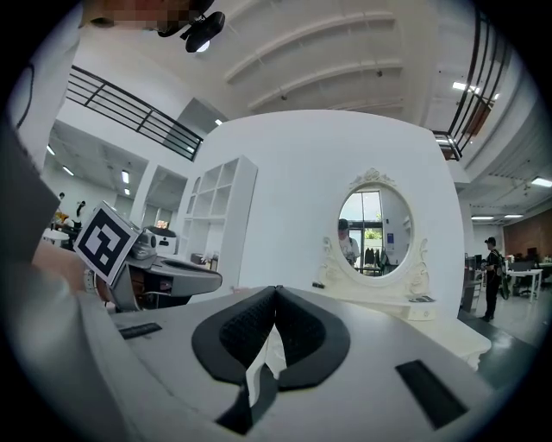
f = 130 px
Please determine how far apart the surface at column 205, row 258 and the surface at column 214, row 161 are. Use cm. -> 177.5
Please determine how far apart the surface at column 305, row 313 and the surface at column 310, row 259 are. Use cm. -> 80.9
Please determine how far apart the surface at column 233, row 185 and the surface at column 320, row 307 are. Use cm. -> 114.5
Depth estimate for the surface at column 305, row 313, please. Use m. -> 0.072
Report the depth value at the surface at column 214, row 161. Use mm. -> 2060
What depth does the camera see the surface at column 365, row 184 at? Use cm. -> 72.0
